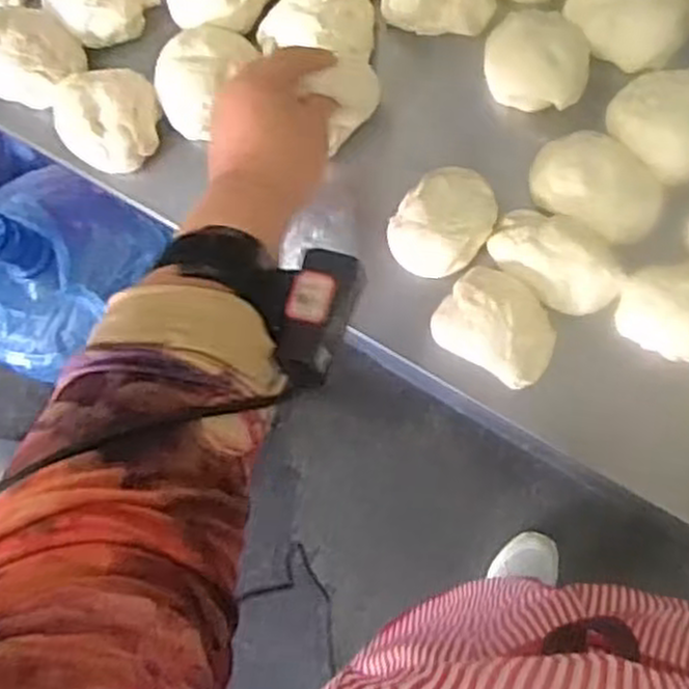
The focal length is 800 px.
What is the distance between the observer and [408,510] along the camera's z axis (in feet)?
4.311

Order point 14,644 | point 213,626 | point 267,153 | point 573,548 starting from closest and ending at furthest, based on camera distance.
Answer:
point 14,644 < point 213,626 < point 267,153 < point 573,548

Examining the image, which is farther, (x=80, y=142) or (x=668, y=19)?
(x=80, y=142)

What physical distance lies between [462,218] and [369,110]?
4.11 inches

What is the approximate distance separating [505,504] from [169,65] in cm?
90.5

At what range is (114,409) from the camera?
35.7 centimetres

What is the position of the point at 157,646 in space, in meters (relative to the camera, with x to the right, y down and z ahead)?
(-0.055, 0.093, 0.266)

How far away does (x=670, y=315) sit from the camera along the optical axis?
48.1 cm

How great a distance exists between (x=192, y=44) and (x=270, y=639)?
3.160 feet

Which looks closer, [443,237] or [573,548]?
[443,237]

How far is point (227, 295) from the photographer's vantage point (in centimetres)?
40.7

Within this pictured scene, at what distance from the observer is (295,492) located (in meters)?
1.328

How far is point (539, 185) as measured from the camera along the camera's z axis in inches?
20.33

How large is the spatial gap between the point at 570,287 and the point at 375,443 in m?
0.870

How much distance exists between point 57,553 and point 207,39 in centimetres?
38.8

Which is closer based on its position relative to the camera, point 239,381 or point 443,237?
point 239,381

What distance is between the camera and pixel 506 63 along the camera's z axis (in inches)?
20.83

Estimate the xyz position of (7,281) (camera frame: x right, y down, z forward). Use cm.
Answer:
(-39.3, -7.8, 106.1)

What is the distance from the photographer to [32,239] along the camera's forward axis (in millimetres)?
1028

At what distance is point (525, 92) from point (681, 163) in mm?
117

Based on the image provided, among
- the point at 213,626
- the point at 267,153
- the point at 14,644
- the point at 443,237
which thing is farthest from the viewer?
the point at 443,237

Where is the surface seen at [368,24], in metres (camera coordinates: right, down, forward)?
(0.021, -0.229, 0.572)

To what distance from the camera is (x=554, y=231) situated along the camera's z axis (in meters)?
0.495
